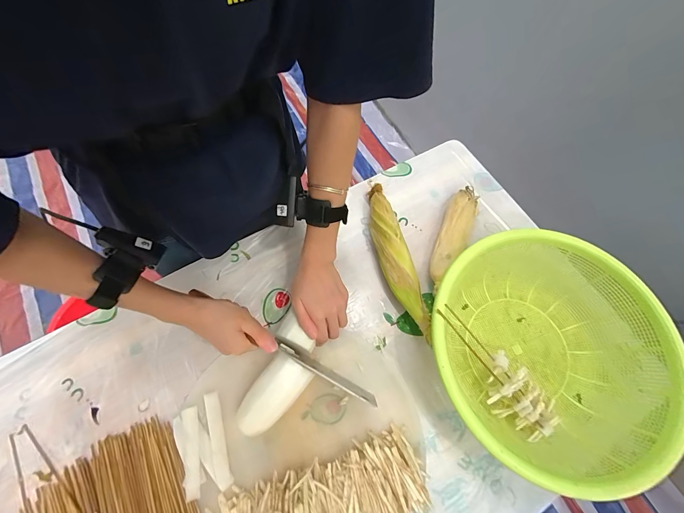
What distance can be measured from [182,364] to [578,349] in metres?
0.630

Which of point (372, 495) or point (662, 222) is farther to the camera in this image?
point (662, 222)

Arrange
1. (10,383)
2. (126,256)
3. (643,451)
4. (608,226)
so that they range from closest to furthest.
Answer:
(126,256) → (643,451) → (10,383) → (608,226)

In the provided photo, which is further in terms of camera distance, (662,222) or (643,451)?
(662,222)

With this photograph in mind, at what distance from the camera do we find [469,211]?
1.757 feet

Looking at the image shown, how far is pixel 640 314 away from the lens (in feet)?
1.459

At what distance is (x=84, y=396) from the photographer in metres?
0.443

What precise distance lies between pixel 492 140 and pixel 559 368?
38.85 inches

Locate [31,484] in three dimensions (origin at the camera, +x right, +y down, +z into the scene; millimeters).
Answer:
(-406, 297, 399)

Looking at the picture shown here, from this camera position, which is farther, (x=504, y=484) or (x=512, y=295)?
(x=512, y=295)

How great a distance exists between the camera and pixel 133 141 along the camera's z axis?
0.990 feet

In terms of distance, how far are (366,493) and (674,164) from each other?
3.940ft

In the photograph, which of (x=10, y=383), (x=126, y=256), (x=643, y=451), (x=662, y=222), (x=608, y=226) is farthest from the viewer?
(x=608, y=226)

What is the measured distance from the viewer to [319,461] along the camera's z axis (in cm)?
42.4

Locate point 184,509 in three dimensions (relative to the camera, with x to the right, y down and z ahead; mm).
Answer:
(-203, 326, 393)

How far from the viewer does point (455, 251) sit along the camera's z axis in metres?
0.502

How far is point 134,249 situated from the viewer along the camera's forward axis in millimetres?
354

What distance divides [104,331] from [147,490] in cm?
23.6

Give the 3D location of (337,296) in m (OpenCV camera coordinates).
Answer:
(-0.006, 0.057, 0.440)

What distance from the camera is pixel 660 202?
2.994ft

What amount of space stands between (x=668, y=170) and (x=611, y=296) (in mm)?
773

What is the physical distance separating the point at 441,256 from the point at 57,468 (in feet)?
2.035

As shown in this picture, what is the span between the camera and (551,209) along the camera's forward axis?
124.1 cm
